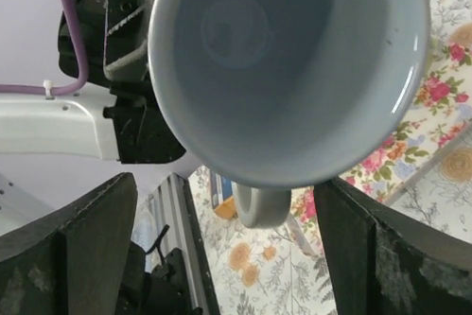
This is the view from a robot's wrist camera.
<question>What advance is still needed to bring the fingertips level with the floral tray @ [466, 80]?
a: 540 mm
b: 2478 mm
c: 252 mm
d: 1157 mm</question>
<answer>c: 252 mm</answer>
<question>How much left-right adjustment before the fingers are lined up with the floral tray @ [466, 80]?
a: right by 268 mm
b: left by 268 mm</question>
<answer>a: right by 268 mm</answer>
